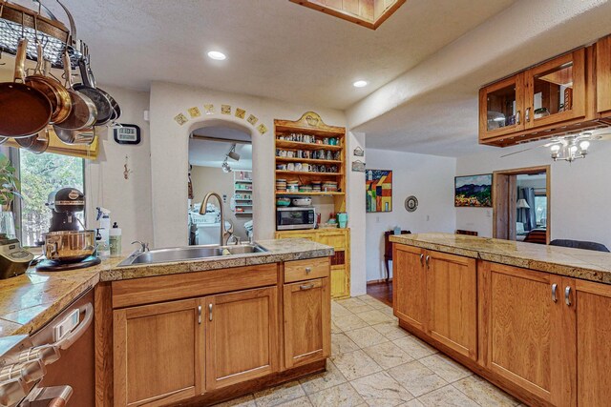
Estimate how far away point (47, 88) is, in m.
1.214
